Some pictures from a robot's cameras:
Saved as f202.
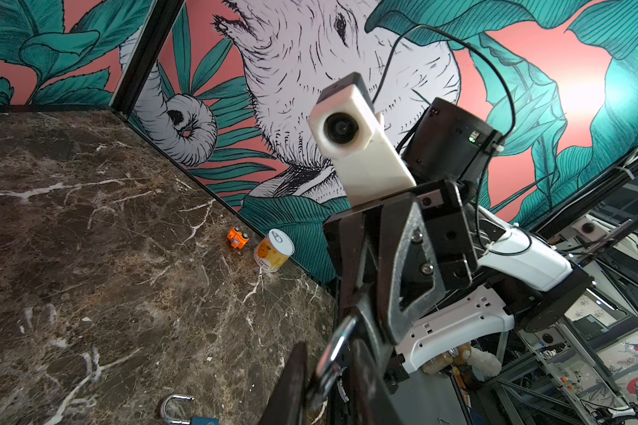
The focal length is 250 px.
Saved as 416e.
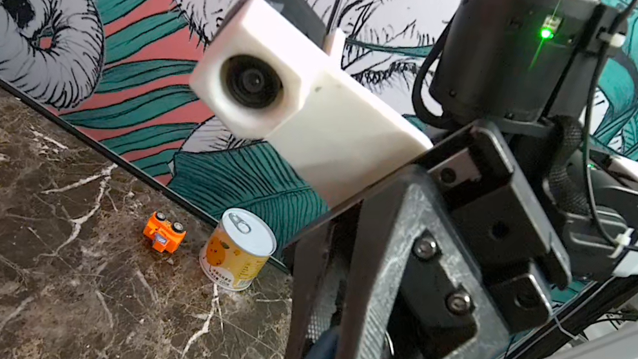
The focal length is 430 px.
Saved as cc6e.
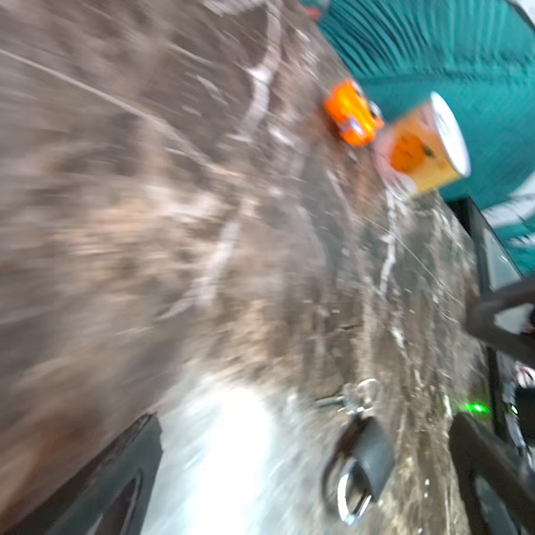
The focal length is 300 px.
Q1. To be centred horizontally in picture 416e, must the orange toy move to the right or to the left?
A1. right

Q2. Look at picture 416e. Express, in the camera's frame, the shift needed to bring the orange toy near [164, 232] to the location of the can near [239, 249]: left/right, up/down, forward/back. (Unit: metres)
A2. 0.086 to the right, then 0.019 down, then 0.005 forward

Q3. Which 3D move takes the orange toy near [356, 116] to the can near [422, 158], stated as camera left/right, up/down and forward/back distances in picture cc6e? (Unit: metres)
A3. 0.063 to the right, then 0.024 down, then 0.025 forward

